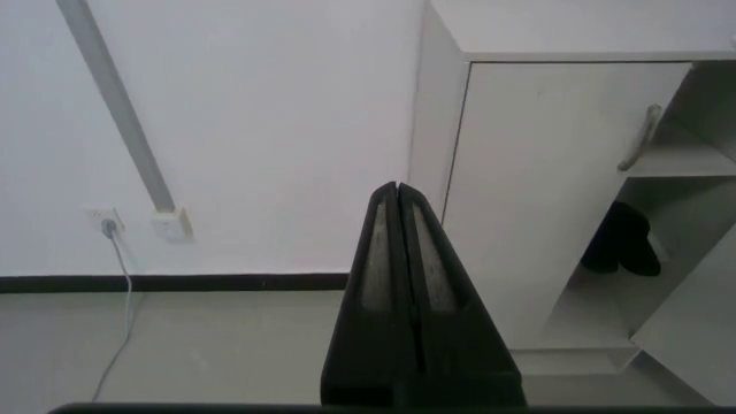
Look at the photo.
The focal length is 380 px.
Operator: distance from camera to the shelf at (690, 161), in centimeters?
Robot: 66cm.
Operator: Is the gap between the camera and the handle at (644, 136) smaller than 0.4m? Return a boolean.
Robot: False
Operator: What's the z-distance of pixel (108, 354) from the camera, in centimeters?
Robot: 107cm.
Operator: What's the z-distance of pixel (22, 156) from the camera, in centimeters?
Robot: 88cm.
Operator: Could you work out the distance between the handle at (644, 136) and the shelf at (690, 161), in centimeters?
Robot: 25cm.
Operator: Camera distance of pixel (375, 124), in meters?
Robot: 0.84m.
